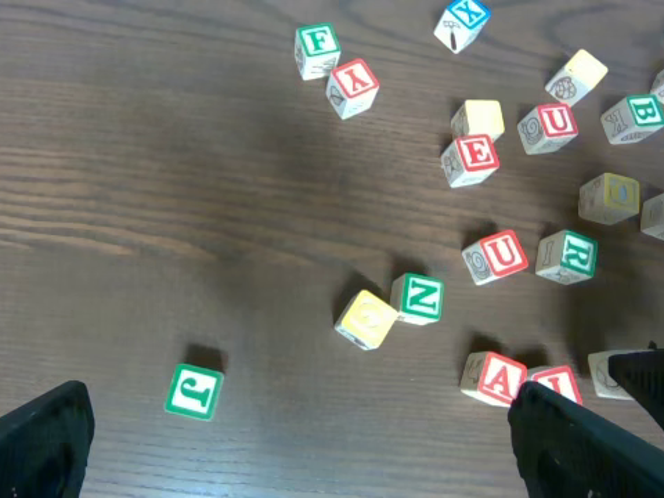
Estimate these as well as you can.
how far is the point at 13,108 from the point at 390,343 in real life
Answer in millimetres. Reply in plain English.

350mm

From this vantage point, how far off is the point at 390,343 in millimetres? Reply in plain English.

Its depth is about 338mm.

How much distance separates the camera from the point at 300,205 in millimetres? Reply in plain English.

Looks like 356mm.

